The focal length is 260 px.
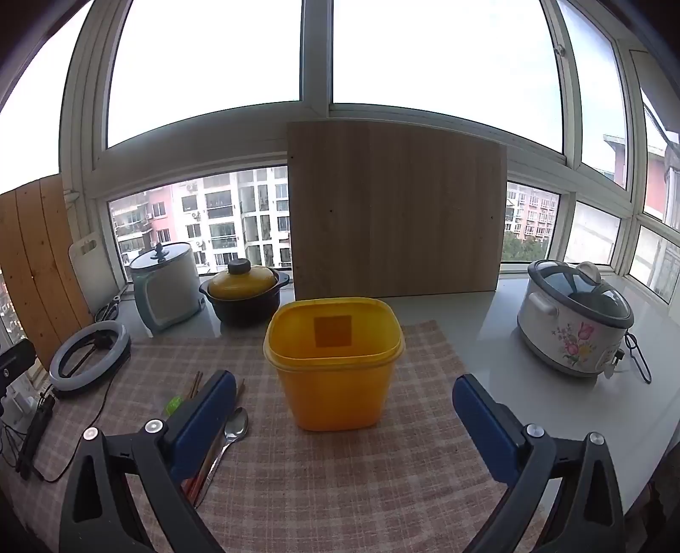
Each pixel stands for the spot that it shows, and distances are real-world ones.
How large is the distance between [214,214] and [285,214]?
0.655 feet

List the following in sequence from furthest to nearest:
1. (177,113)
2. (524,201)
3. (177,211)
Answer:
(524,201), (177,211), (177,113)

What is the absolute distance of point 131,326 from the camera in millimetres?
496

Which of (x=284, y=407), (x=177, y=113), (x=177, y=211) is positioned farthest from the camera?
(x=177, y=211)

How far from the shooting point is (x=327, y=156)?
49.5cm

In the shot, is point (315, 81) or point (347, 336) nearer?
point (347, 336)

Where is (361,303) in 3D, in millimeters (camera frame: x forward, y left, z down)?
(334, -24, 10)

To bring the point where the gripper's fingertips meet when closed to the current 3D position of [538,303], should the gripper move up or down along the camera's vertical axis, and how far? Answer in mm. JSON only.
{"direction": "up", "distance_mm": 24}

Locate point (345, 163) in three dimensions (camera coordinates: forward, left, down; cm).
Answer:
(50.4, -0.6, -28.0)

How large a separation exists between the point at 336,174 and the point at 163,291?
1.467ft

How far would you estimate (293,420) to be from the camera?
0.325 m

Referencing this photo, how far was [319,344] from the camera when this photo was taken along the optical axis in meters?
0.356

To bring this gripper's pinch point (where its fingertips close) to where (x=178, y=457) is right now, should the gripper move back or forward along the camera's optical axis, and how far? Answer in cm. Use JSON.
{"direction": "back", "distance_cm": 7.2}

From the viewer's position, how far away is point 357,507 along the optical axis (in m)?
0.216

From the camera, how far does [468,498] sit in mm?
208

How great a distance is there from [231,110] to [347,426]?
65.7 centimetres

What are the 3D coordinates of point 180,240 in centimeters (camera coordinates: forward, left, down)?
(63.6, 46.4, -16.0)

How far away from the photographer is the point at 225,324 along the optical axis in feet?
1.718

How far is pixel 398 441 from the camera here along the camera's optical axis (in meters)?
0.294

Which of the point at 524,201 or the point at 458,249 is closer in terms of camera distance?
the point at 458,249

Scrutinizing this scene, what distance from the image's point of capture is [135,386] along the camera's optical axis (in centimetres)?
34.1

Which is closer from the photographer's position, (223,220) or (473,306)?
(473,306)

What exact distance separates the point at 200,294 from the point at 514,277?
94.5 centimetres

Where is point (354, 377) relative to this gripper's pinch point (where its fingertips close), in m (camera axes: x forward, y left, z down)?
(0.116, -0.011, 0.043)

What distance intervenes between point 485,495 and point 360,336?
273mm

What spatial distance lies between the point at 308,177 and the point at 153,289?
406mm

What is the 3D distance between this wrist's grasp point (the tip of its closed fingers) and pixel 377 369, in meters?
0.124
